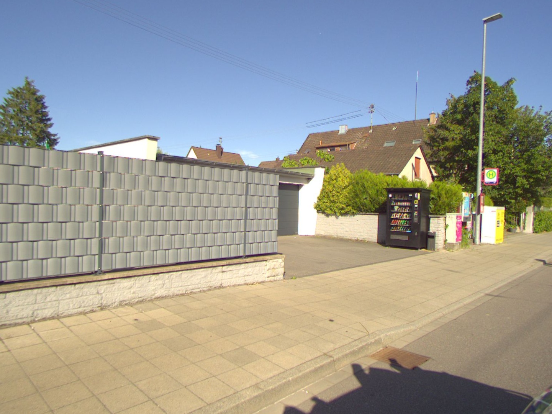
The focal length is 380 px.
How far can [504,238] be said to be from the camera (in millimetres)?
17018

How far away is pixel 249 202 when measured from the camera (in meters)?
6.51

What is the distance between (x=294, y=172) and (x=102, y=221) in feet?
37.0

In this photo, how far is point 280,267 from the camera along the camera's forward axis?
7021mm

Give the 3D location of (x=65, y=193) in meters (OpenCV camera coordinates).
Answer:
(-2.45, -0.15, 4.21)

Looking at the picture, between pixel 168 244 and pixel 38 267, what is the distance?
5.57 feet

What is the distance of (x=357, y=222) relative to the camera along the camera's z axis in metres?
15.4

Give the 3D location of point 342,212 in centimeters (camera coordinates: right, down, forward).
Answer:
(267, 23, 1580)

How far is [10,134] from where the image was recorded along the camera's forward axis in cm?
5075

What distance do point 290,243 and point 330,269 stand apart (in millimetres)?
4517

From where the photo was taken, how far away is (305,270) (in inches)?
314

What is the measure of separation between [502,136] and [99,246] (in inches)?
970

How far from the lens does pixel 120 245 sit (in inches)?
188

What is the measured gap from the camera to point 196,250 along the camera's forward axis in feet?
18.6

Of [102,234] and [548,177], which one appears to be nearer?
[102,234]

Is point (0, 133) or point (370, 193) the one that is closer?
point (370, 193)

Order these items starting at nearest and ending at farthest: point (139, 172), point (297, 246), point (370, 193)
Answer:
point (139, 172), point (297, 246), point (370, 193)

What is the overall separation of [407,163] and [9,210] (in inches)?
874

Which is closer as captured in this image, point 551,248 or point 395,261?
point 395,261

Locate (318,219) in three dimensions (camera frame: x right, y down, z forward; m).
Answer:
(1.77, 0.53, 16.55)

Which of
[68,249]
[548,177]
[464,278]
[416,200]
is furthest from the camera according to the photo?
[548,177]

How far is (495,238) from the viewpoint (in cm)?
1637

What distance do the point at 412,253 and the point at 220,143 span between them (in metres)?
48.9
